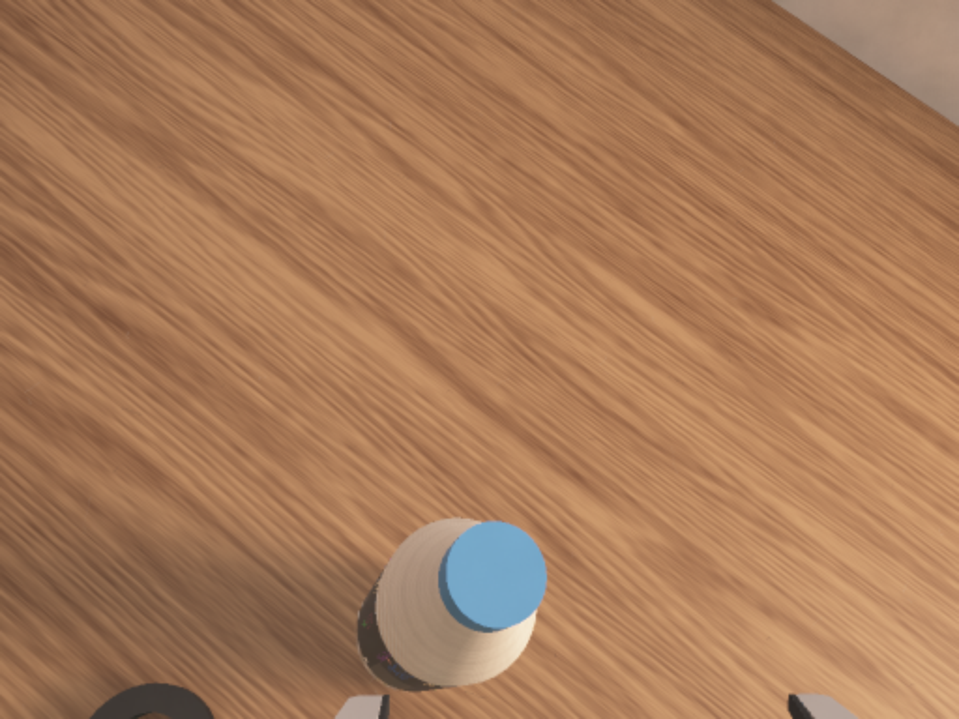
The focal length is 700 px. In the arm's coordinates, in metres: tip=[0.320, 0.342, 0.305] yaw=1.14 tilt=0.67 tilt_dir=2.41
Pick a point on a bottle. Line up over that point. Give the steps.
Bottle: at (472, 588)
Spot straight below the gripper: (432, 705)
Offset right in the picture: about -0.018 m (measured parallel to the ground, though from here the point appears right of the landing spot)
Offset up in the picture: about 0.029 m
Picture right, in the arm's axes = (cos(yaw), sin(yaw)) = (cos(1.14), sin(1.14)) = (0.418, 0.909)
Picture up, in the arm's axes = (-sin(yaw), cos(yaw)) = (-0.909, 0.418)
Move = offset right * picture right + offset up * picture up = -0.018 * (0.418, 0.909) + 0.029 * (-0.909, 0.418) = (-0.034, -0.004) m
New position = tip + move = (0.320, 0.342) + (-0.034, -0.004) = (0.286, 0.338) m
Length of the move = sqrt((-0.034)^2 + (-0.004)^2) = 0.034 m
Lined up before the move (within 0.02 m)? 0.034 >= 0.02, so no
